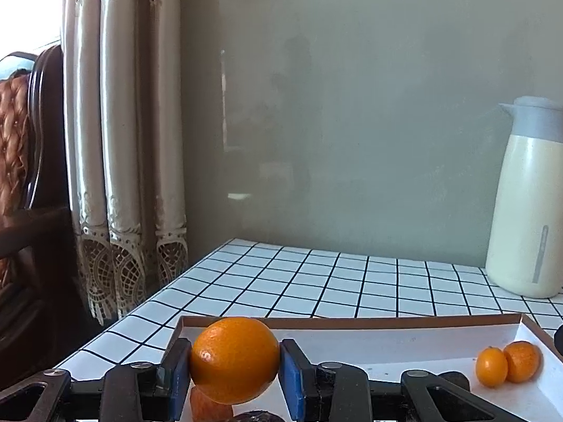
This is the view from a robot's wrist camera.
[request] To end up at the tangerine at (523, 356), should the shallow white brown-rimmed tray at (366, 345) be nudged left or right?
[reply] Right.
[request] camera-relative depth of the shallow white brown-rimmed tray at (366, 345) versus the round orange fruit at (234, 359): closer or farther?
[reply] Farther.
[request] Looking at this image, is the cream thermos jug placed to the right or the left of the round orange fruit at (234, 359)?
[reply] Right.
